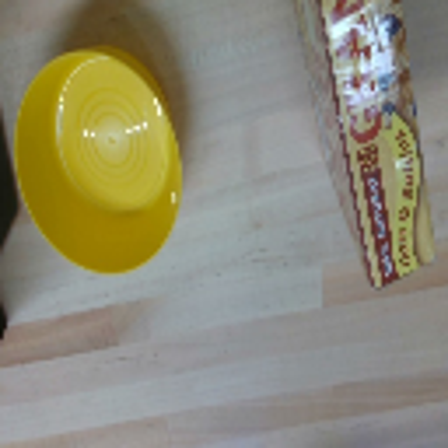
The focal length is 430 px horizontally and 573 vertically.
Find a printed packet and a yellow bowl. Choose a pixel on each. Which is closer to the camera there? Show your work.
Printed packet: at (372, 131), depth ≈ 21.8 cm
Yellow bowl: at (96, 162), depth ≈ 34.9 cm
Compare the depths: 21.8 < 34.9
Closer to the camera: printed packet
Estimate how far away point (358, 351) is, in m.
0.421
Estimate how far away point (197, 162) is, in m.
0.351
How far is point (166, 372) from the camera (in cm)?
43.3
